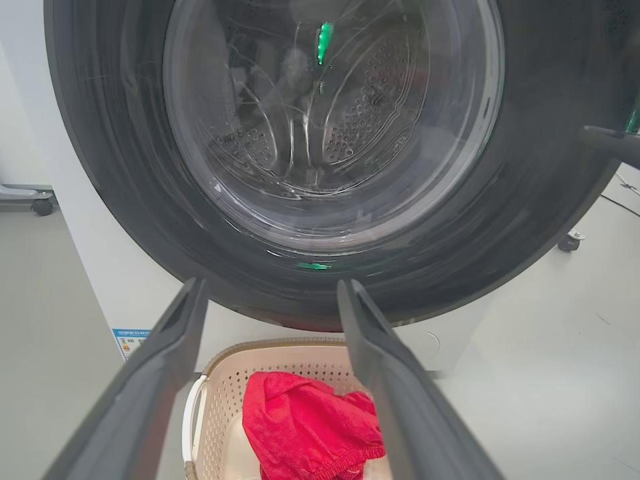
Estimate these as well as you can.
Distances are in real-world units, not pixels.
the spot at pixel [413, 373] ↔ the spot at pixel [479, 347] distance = 74.2 cm
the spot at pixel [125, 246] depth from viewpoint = 38.9 cm
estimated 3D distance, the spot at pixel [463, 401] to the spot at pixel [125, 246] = 60.7 cm
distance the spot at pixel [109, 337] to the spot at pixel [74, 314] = 12.5 cm
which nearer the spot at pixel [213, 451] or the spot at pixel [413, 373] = the spot at pixel [413, 373]
